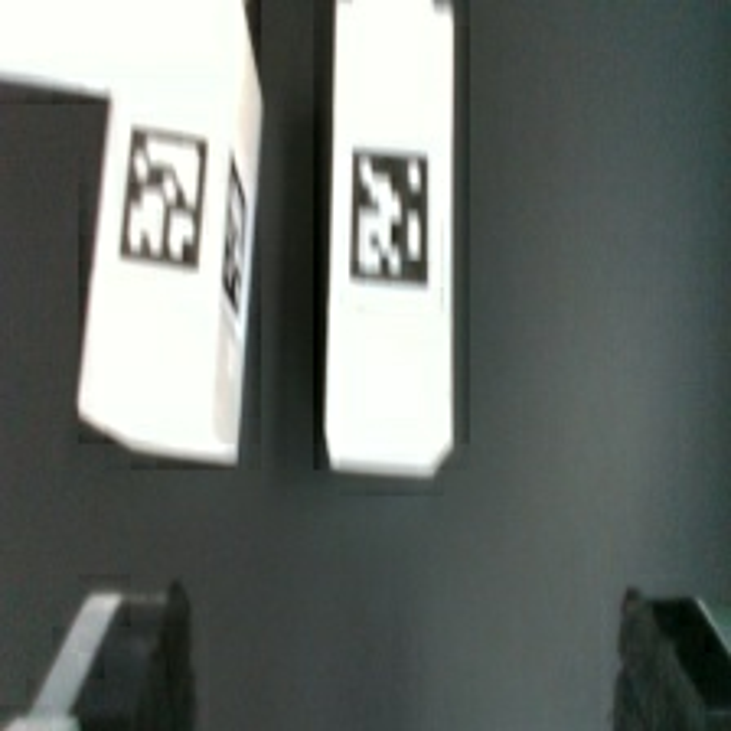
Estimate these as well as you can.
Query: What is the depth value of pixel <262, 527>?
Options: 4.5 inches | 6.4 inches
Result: 6.4 inches
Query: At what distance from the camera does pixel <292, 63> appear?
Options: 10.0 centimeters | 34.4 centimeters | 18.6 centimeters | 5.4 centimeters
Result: 18.6 centimeters
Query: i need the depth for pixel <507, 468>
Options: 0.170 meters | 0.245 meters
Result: 0.170 meters
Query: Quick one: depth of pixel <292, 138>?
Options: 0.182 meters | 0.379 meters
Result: 0.182 meters
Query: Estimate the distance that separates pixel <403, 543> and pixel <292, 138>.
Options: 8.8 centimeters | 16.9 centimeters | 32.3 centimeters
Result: 8.8 centimeters
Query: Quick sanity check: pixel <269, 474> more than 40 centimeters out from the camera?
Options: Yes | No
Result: No
